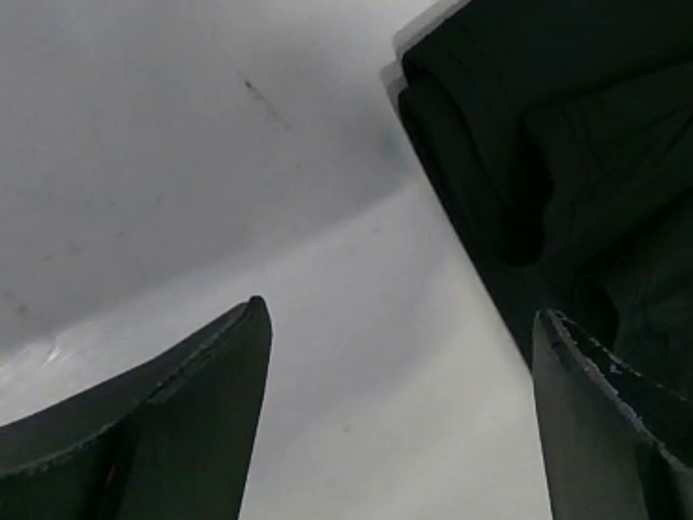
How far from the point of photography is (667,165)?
8.50 inches

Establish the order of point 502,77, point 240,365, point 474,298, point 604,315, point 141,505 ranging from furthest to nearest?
point 604,315
point 474,298
point 502,77
point 240,365
point 141,505

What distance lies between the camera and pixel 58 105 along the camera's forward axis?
0.471 ft

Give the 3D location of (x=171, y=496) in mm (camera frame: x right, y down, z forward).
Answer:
(-23, 31, 100)

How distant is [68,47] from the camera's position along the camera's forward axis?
0.140m

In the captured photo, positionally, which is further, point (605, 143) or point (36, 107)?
point (605, 143)

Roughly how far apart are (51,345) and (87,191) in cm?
3.4

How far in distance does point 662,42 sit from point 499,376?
0.111 m

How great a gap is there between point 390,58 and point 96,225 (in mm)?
74

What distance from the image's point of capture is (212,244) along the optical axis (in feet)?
0.551

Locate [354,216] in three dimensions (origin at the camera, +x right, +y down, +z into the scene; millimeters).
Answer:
(2, -11, 181)

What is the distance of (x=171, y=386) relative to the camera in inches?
4.01

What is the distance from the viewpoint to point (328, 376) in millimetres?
197

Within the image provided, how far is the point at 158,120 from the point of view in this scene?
0.152 meters

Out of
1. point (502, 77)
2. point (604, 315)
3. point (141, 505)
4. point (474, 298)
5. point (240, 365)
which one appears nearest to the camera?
point (141, 505)

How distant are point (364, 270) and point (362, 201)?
1.9 cm

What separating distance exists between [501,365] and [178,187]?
4.57 inches

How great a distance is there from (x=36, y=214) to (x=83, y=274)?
0.052 feet

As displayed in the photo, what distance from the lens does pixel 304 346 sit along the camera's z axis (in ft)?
0.622

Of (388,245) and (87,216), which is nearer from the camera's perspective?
(87,216)

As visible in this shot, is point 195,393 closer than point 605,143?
Yes

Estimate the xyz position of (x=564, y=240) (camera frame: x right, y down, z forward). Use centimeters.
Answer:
(6.3, -0.6, 20.7)

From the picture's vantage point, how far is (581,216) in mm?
208
